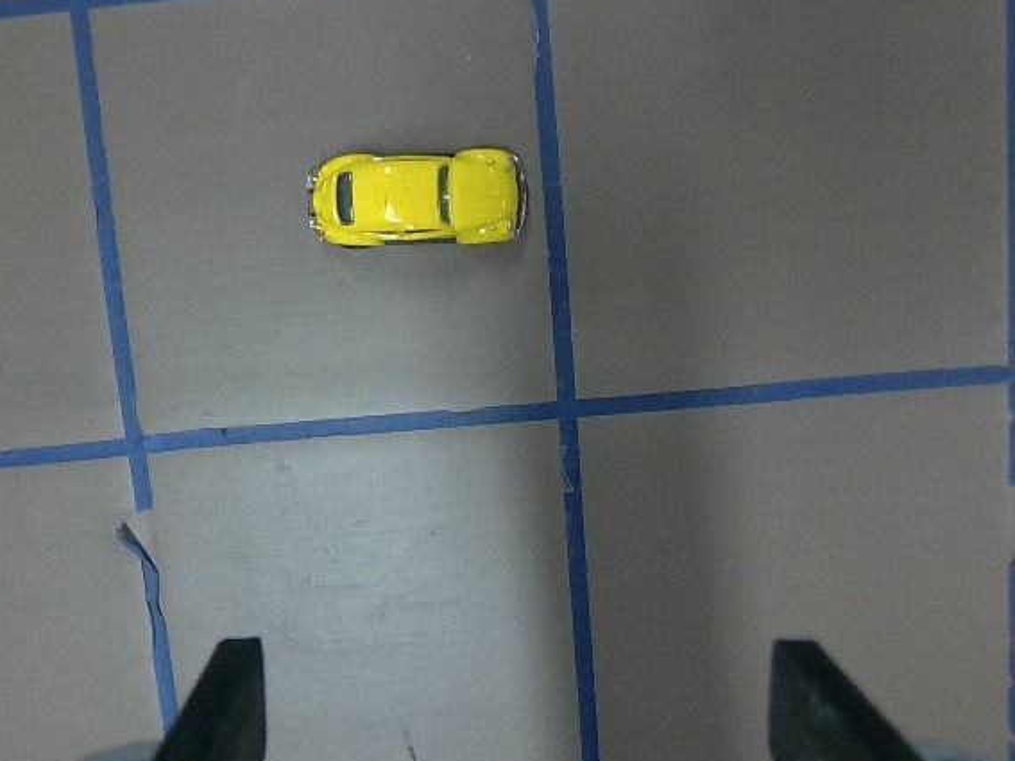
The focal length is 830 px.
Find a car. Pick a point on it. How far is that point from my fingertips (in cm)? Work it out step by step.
Where the fingertips would meet: at (511, 659), depth: about 16.0 cm
Car: at (464, 197), depth: about 41.6 cm
Forward = object depth - fingertip depth = 41.6 - 16.0 = 25.6 cm
Right of the fingertips: about -0.4 cm
Down from the fingertips: about -13.9 cm
Straight-line distance = sqrt(forward^2 + right^2 + down^2) = sqrt(25.6^2 + (-0.4)^2 + (-13.9)^2) = 29.1 cm
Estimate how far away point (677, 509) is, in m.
0.463
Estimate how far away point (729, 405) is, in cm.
45.5
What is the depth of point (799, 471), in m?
0.458
